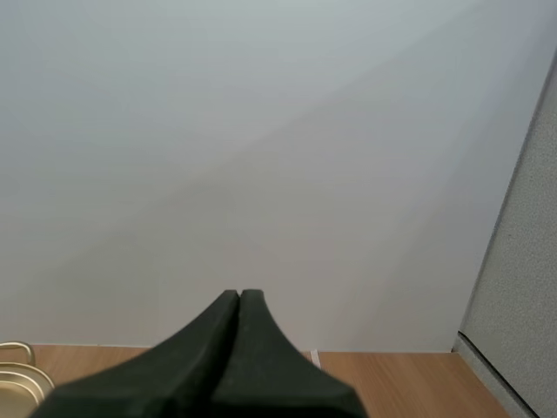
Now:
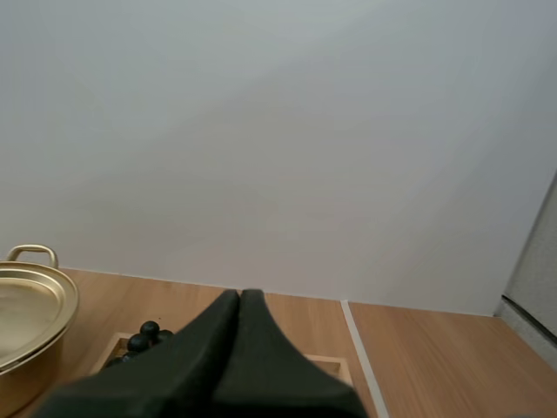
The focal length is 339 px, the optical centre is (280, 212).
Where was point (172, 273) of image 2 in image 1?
[149, 339]
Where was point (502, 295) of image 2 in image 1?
[458, 331]
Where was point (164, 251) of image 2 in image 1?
[139, 321]
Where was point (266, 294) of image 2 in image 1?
hidden
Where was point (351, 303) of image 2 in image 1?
[320, 353]
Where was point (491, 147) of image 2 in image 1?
[436, 208]
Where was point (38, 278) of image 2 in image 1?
[14, 377]
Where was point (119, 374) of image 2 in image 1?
on the gripper
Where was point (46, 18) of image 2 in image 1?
[9, 124]
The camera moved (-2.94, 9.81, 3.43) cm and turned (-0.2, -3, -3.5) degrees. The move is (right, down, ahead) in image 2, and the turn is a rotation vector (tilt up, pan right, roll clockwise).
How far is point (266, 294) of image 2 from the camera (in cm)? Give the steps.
Same point in image 1: hidden, so can't triangulate
Depth ≈ 52.7 cm
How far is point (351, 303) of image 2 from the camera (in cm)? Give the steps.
Same point in image 1: (320, 353)
Lens distortion: small
Without the rotation = (320, 353) rotated by (0.2, 3, 3.5) degrees = (329, 355)
Shift in y = 355 - 303 = 52 px
Pixels from centre = 355 - 212 = 143 px
Depth = (focal length * move down - pixels from centre * move ahead) / shift = (339 * 9.81 - 143 * 3.43) / 52 = (3325.59 - 490.49) / 52 = 2835.1 / 52 = 54.5 cm
